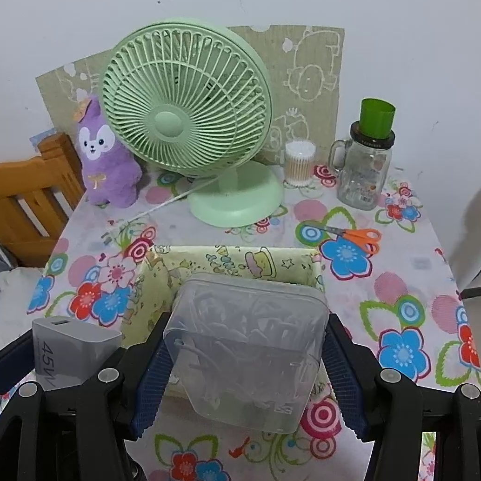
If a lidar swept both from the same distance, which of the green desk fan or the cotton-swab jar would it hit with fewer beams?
the cotton-swab jar
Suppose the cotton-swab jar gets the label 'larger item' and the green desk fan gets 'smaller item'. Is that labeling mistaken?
yes
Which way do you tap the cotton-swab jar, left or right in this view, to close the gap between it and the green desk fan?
left
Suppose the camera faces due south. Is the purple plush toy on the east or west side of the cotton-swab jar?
east
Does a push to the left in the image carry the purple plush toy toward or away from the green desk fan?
away from
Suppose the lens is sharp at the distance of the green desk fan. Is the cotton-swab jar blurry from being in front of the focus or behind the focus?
behind the focus
